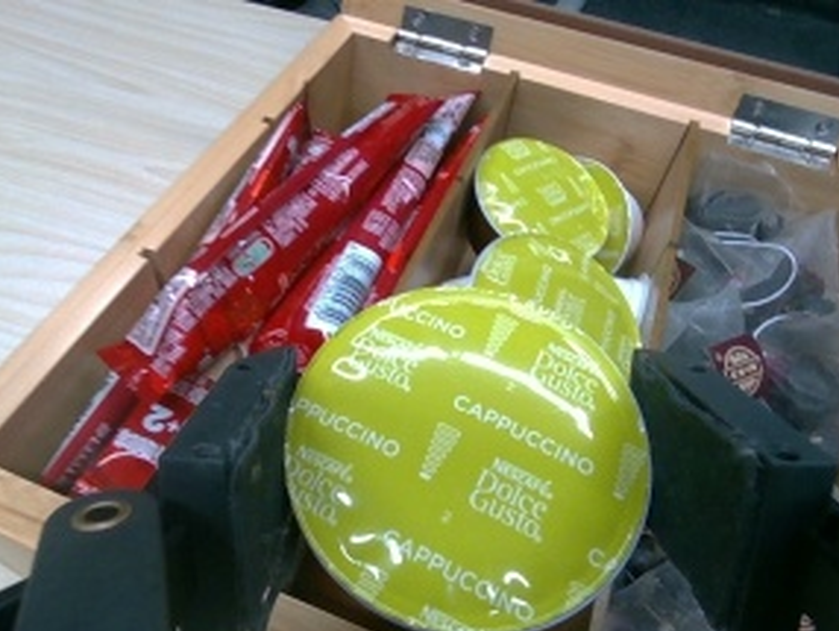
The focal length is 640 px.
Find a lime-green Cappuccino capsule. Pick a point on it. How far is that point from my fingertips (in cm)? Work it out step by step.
Where the fingertips would meet: pixel (457, 388), depth: about 11.2 cm
Lime-green Cappuccino capsule: pixel (464, 456), depth: about 7.7 cm
Ahead = object depth - fingertip depth = 7.7 - 11.2 = -3.5 cm
Right of the fingertips: about -0.2 cm
Down from the fingertips: about 0.6 cm
Total distance = sqrt(ahead^2 + right^2 + down^2) = sqrt((-3.5)^2 + (-0.2)^2 + 0.6^2) = 3.6 cm
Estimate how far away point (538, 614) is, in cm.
7.0
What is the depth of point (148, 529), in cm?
6.2
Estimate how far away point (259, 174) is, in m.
0.198
